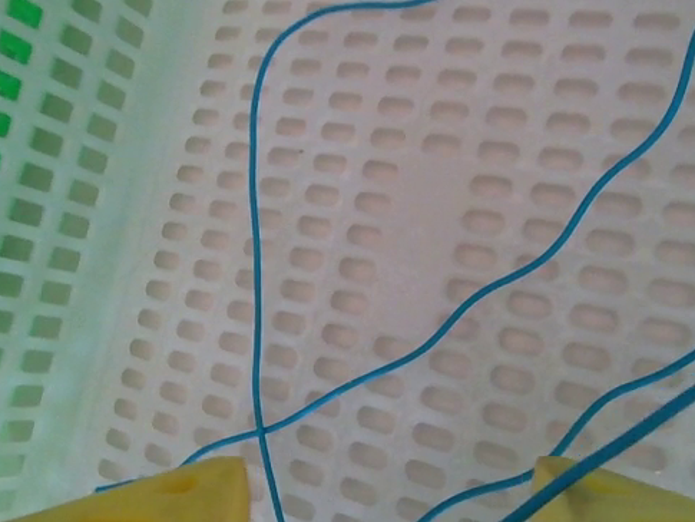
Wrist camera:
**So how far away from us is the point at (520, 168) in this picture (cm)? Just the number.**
14.2

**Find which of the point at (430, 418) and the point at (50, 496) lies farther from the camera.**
point at (50, 496)

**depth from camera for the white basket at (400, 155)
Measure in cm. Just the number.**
15.6

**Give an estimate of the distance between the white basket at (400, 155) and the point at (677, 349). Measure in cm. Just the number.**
8.4

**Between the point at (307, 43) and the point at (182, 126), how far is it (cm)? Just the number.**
4.8

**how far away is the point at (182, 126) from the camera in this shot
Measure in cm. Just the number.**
18.5

